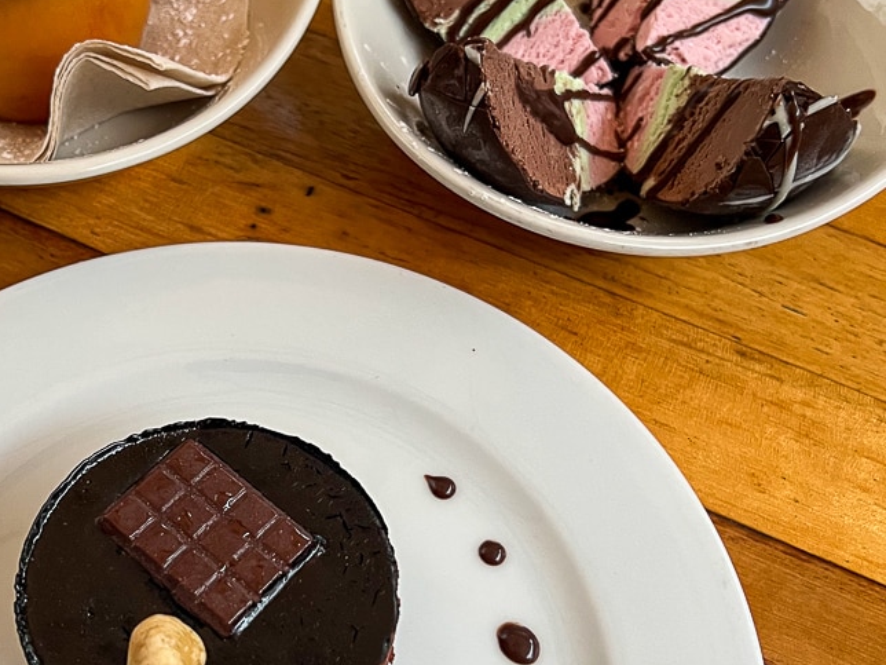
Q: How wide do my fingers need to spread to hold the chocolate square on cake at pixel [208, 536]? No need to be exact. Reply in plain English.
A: It measures about 31 mm.
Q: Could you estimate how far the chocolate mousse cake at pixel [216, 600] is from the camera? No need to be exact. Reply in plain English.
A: Around 380 mm.
